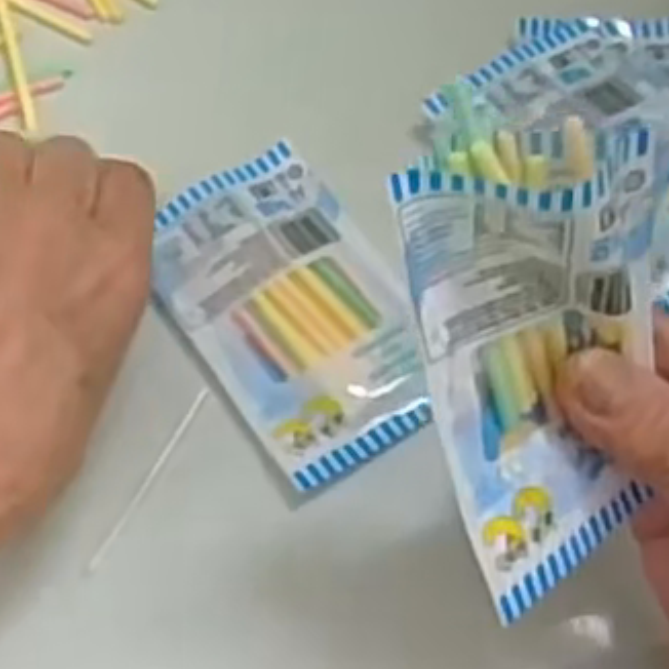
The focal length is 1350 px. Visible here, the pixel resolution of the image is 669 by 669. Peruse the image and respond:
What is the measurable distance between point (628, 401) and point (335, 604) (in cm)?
11.6

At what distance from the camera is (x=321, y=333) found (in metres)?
0.41

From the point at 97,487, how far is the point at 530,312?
15.9 cm

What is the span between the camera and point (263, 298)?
41.6cm

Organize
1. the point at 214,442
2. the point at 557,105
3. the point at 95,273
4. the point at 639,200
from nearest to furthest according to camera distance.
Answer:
1. the point at 639,200
2. the point at 95,273
3. the point at 214,442
4. the point at 557,105

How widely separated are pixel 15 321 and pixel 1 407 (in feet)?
0.08

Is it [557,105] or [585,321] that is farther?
[557,105]

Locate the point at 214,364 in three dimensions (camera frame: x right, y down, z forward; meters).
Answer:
(-0.036, 0.009, 0.409)

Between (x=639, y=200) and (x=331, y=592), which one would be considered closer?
(x=639, y=200)

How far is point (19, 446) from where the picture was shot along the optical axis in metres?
0.33

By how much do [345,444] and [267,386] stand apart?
0.03 meters

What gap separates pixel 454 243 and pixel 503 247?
11 millimetres

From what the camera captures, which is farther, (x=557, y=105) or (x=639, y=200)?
(x=557, y=105)

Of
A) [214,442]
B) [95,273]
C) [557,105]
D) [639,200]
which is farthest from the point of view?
[557,105]

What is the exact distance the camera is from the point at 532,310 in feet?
0.98

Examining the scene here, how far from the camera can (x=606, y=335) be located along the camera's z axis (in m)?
0.31

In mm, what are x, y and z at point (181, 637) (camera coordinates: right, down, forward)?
(-43, 84, 382)

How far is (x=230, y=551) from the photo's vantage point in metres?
0.39

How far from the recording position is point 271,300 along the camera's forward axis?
415 mm

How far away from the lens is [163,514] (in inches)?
15.52

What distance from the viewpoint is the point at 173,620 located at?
1.258ft

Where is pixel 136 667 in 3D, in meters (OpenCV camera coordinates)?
(-0.055, 0.092, 0.379)

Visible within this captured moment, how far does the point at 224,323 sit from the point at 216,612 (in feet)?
0.28
